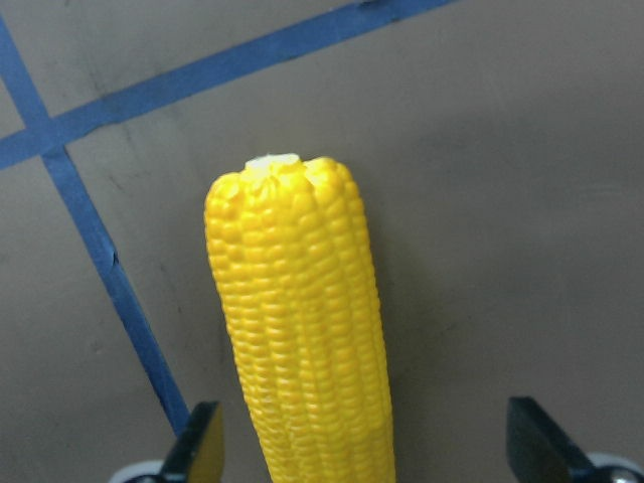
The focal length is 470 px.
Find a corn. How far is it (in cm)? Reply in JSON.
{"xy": [289, 254], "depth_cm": 13.2}
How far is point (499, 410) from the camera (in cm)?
19.3
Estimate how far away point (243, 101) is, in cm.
16.5
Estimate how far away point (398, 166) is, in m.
0.17
